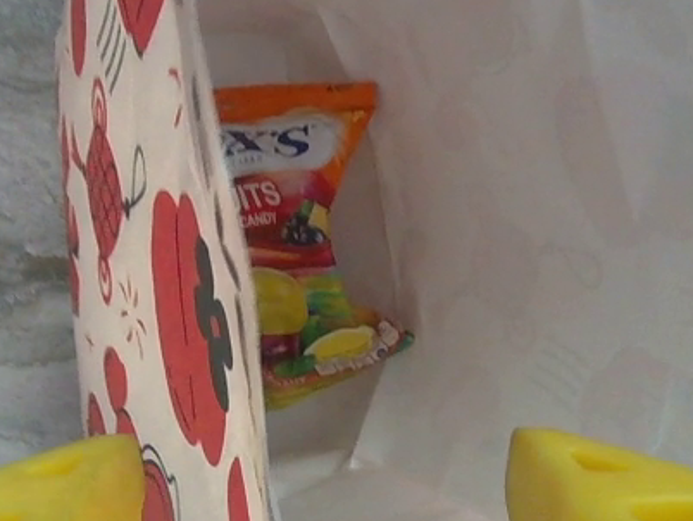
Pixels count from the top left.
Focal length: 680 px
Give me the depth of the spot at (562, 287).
Depth: 226 millimeters.
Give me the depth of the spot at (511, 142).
Depth: 235 millimeters.
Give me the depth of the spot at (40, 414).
Depth: 295 millimeters.
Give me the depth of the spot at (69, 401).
Depth: 300 millimeters.
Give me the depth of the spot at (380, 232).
Depth: 324 millimeters.
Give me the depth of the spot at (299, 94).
Depth: 288 millimeters.
